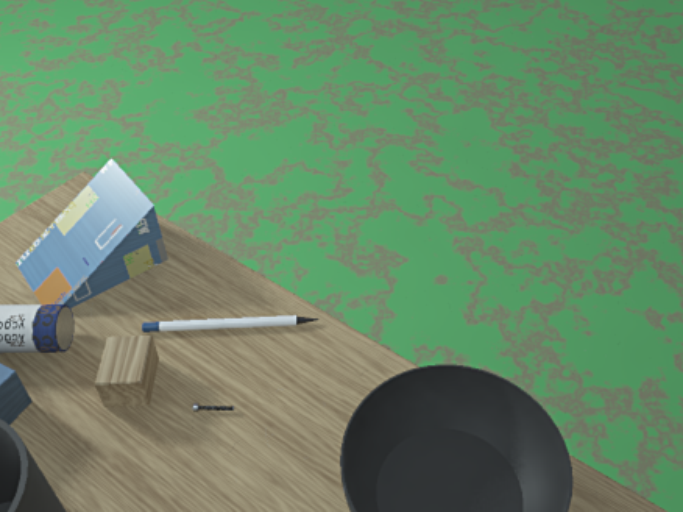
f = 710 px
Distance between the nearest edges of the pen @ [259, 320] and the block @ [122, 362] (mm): 23
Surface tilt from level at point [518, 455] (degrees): 44
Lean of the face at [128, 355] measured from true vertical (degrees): 90
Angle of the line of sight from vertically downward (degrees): 45
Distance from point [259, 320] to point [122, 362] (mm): 99
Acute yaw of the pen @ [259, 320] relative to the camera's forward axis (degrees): 89
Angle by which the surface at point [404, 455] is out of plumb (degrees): 90
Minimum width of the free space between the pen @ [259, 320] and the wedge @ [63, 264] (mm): 52
